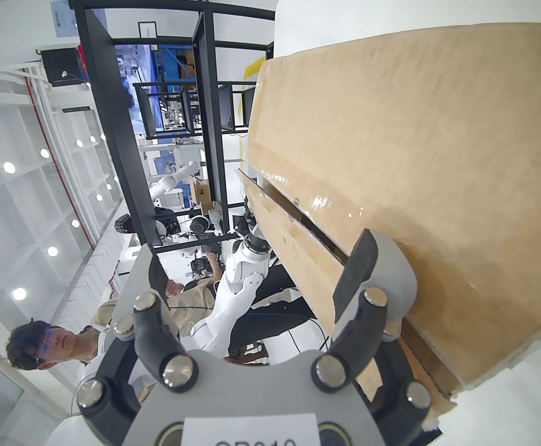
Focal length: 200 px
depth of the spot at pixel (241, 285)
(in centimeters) 50.5 centimeters
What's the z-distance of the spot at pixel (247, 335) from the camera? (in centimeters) 76.7 centimeters
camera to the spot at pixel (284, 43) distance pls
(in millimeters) 466 millimeters
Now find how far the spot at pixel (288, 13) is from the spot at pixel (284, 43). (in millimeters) 58 millimeters
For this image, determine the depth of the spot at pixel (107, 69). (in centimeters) 58.8 centimeters
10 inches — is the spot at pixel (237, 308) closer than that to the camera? Nope
